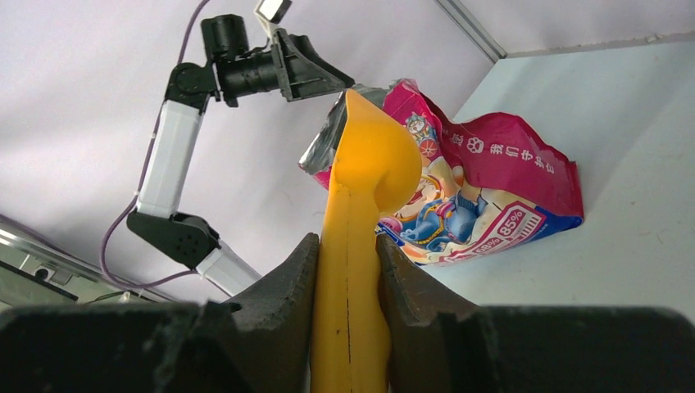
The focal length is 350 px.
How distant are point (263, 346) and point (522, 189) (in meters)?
0.461

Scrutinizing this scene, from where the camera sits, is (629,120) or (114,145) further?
(114,145)

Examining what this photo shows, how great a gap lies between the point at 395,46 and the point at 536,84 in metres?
0.337

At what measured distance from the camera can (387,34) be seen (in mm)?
845

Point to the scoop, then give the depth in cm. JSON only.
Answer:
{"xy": [370, 168], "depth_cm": 16.7}

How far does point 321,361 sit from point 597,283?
0.433 m

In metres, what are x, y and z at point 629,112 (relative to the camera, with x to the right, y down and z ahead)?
(0.398, -0.120, 0.496)

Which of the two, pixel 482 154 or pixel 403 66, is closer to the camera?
pixel 482 154

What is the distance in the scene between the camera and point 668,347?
31mm

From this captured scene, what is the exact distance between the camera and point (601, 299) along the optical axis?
1.282ft

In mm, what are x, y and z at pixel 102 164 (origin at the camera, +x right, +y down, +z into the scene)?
(-568, -75, 799)

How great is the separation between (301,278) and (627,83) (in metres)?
0.644

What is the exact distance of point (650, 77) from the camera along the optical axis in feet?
1.645

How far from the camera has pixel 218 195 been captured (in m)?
0.874

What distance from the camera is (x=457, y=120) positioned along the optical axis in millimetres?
877

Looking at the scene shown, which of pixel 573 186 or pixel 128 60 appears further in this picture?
pixel 128 60

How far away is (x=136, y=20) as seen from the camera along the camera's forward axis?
727 millimetres

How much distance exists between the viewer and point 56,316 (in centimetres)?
3.4
